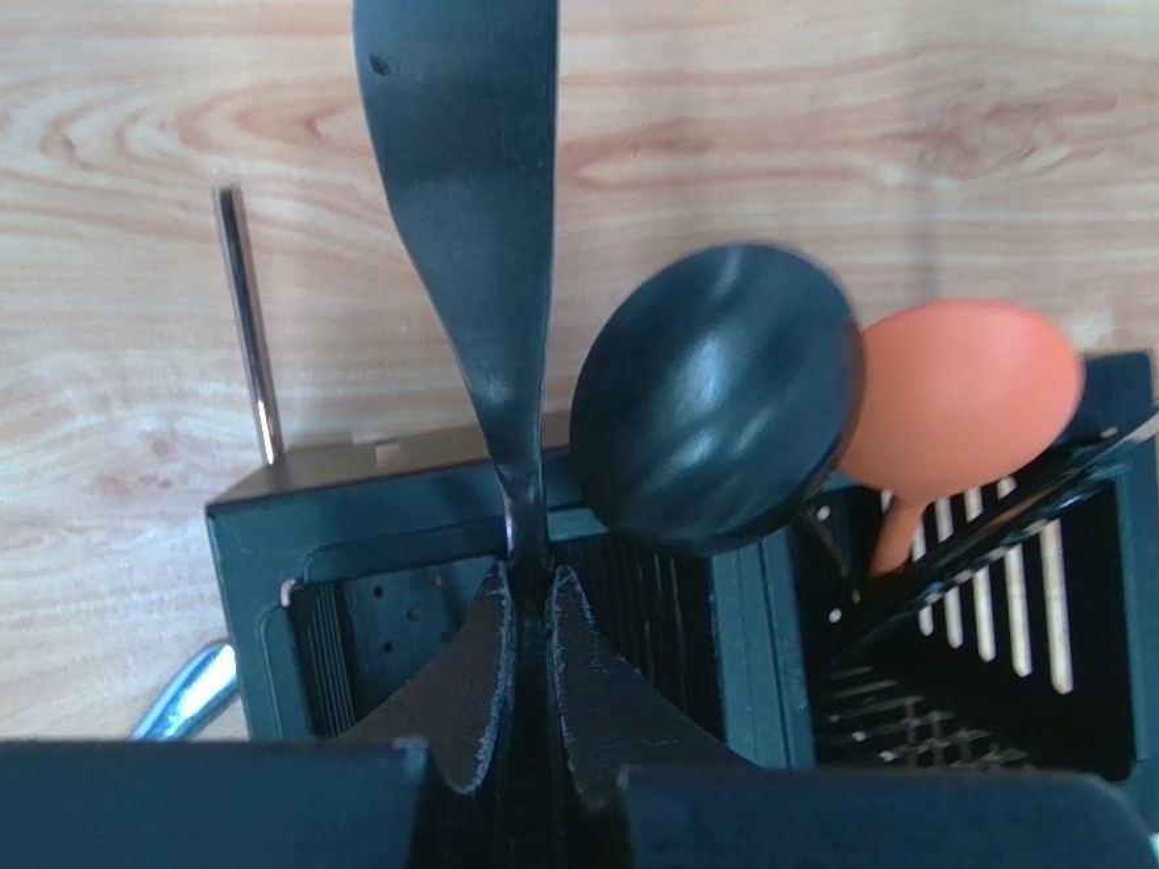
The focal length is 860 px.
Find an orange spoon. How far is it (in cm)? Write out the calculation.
Position in the image: (959, 396)
Edges: (848, 475), (1046, 317)
Size in pixels = sqrt((1046 - 848)**2 + (475 - 317)**2) = 253 px
Physical size ~ 3.9 cm
Depth = focal length * physical size / size in pixels = 860 * 3.9 / 253 = 13.3 cm
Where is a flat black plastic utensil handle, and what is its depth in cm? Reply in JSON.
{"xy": [464, 199], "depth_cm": 11.7}
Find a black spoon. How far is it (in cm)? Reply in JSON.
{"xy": [711, 396], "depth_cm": 11.5}
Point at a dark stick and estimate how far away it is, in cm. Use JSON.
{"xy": [246, 316], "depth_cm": 26.3}
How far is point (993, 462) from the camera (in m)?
0.143
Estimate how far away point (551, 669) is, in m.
0.100
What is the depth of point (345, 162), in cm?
26.5
